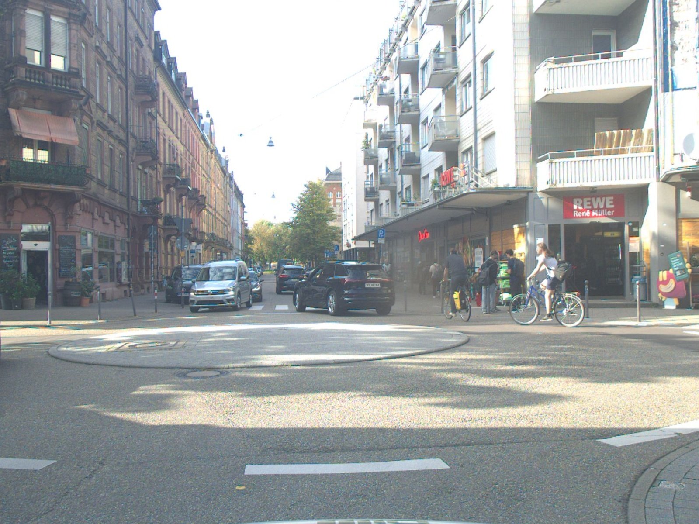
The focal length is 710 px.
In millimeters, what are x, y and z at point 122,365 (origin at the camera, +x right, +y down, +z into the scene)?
(-3376, 1465, 10420)

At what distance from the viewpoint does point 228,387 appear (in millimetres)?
8476

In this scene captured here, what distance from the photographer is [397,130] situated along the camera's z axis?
44668mm

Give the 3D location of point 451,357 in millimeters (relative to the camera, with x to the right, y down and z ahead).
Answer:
(1573, 1400, 10913)

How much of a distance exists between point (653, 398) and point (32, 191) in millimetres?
25146

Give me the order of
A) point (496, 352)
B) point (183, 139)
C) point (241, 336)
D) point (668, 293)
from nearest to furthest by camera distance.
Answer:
point (496, 352) → point (241, 336) → point (668, 293) → point (183, 139)

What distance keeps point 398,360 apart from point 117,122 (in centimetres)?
2974

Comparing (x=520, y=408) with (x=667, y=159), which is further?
(x=667, y=159)

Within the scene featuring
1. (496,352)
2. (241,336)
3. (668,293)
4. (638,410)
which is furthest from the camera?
(668,293)

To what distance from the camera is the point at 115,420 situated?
6751 millimetres

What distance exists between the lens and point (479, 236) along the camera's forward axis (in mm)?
28579

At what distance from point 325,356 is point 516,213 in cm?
1499

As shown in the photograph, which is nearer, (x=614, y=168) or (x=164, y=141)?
(x=614, y=168)

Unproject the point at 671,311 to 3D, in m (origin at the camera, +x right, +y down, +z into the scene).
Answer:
(8.50, 1.23, 18.82)

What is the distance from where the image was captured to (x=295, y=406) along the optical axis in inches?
293

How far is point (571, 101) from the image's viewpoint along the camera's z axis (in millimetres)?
22854

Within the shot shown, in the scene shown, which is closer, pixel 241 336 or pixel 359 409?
pixel 359 409

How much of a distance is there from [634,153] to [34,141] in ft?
71.1

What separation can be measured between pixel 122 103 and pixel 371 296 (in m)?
23.7

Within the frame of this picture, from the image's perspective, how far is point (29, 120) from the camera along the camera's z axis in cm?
2650

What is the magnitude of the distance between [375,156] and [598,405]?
4717cm

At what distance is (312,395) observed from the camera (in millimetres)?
7909

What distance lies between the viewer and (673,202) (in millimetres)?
20465
